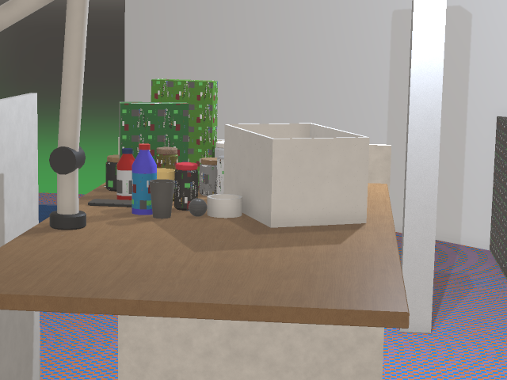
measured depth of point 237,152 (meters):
2.9
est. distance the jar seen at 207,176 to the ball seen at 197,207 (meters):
0.4
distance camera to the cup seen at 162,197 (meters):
2.7
